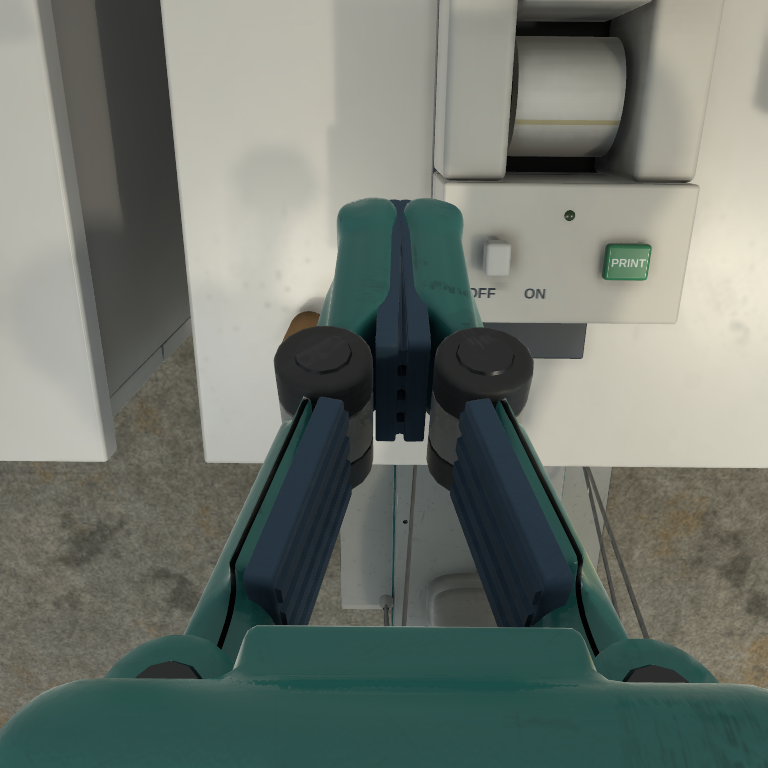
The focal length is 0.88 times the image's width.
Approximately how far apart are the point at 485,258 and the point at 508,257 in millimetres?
11

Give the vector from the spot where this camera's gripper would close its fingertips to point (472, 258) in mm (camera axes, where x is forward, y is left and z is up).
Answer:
(205, -41, 44)

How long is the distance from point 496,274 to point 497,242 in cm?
1.5

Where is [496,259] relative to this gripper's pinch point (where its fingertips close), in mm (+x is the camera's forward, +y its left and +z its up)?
(193, -51, 41)

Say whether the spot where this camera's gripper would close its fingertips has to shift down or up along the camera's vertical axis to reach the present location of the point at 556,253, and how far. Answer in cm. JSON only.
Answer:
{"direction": "up", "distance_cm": 4.6}

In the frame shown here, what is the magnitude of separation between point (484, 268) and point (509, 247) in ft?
0.052

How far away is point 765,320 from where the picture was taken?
0.454m

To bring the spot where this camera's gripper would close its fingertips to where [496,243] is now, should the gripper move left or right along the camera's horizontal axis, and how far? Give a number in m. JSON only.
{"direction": "right", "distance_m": 0.051}

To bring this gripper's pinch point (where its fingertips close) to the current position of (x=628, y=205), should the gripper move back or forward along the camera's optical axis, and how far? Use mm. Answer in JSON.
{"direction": "forward", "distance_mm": 195}

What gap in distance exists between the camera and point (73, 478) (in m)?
1.430

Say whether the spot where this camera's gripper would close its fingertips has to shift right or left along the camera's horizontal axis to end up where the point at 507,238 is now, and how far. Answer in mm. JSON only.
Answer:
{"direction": "right", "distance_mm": 58}

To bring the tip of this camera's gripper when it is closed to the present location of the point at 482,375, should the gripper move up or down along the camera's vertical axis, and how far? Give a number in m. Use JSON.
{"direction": "down", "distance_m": 0.018}

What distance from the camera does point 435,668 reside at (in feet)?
0.197

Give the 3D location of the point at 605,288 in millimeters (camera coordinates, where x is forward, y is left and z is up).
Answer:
(345, -112, 48)

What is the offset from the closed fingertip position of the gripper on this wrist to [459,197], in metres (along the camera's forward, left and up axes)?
(0.194, -0.033, 0.071)

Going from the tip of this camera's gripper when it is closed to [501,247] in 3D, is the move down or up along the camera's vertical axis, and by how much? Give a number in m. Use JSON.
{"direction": "up", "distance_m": 0.046}

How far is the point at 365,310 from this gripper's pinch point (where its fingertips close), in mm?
27

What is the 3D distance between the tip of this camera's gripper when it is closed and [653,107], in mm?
248

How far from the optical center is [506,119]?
12.69 inches

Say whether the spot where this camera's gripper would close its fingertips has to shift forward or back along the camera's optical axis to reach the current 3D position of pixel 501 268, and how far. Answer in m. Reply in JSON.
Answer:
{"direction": "forward", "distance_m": 0.195}
